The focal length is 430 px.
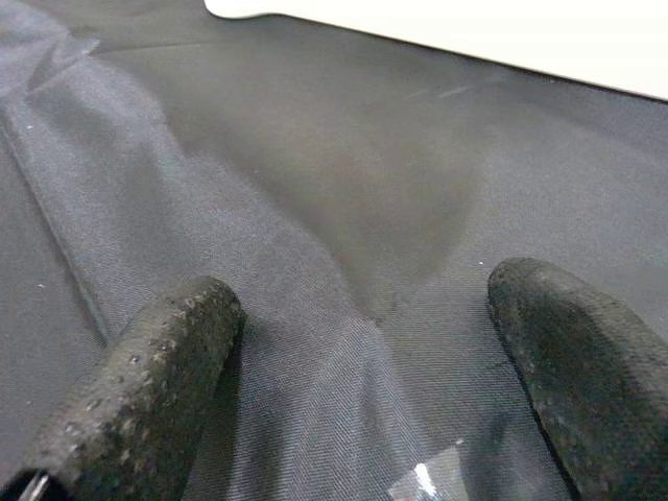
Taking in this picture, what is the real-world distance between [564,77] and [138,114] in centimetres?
18.6

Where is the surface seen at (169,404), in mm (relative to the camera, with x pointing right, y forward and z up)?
(-26, 66, -24)

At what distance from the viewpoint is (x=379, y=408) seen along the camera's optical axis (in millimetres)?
92

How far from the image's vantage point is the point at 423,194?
0.144 meters

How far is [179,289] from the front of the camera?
8.2 centimetres

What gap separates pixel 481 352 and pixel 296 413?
0.046 m

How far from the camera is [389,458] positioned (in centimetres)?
8.6

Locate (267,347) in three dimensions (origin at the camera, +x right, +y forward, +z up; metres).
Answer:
(-0.017, 0.105, -0.024)

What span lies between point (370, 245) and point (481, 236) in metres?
0.035

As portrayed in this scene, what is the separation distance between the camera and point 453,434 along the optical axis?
0.292 ft

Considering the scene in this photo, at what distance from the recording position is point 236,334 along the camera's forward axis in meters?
0.107

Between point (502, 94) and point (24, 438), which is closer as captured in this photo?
point (24, 438)

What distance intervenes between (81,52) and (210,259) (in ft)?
0.538

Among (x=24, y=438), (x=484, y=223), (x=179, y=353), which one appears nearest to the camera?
(x=179, y=353)

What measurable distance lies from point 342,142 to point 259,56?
8.3 cm

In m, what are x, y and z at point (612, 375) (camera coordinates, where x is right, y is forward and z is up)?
(0.041, 0.063, -0.019)

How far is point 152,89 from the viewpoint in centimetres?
18.8

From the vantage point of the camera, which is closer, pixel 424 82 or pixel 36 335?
pixel 36 335

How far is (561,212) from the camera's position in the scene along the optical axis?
0.136 m

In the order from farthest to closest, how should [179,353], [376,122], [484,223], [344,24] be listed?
[344,24] > [376,122] > [484,223] > [179,353]

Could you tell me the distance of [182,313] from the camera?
75mm

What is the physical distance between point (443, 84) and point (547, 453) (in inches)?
6.13
